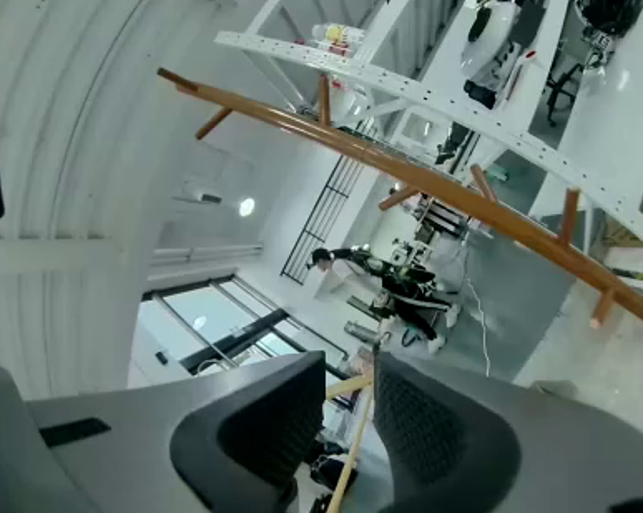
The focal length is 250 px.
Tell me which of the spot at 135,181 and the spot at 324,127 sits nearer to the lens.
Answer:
The spot at 324,127
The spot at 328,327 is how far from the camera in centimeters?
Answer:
Roughly 584 cm
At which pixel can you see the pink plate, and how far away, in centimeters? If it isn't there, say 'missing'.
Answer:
missing
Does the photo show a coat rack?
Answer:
Yes
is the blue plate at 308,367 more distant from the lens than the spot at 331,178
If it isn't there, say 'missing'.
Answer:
missing
